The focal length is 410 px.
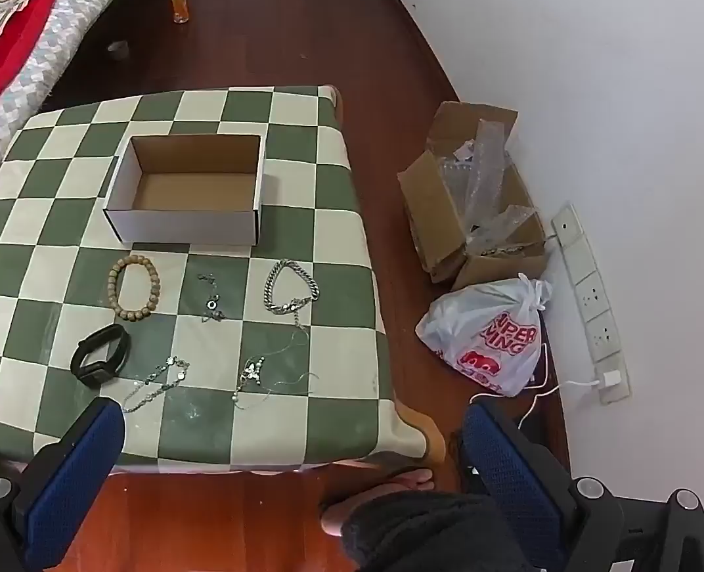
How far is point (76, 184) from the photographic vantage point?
47.5cm

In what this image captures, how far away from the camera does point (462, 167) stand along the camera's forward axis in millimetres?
1052

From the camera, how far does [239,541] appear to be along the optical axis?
0.685 m

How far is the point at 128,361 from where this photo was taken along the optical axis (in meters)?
0.391

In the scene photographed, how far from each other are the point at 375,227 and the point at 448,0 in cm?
99.5

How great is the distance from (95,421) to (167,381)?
0.344 meters

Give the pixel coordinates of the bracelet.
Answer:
(156, 383)

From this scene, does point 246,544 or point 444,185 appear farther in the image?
point 444,185

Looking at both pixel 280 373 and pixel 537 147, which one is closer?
pixel 280 373

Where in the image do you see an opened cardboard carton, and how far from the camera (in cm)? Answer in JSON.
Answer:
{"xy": [474, 193], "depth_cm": 102.2}

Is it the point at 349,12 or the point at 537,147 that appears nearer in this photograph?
the point at 537,147

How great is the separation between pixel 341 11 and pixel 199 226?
175.9 centimetres

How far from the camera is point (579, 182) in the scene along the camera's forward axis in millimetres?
794

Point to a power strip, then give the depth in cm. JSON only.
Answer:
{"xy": [590, 298], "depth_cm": 78.1}

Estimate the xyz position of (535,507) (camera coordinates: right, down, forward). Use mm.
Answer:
(42, 47, 72)

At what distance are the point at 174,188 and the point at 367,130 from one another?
2.957 ft

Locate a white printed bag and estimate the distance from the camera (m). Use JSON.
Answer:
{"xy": [494, 333], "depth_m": 0.800}

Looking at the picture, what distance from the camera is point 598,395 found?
2.440 feet

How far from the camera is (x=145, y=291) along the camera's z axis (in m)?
0.431

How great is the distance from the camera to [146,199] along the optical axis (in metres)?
0.483

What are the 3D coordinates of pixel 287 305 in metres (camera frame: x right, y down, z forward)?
(-0.073, 0.022, 0.456)
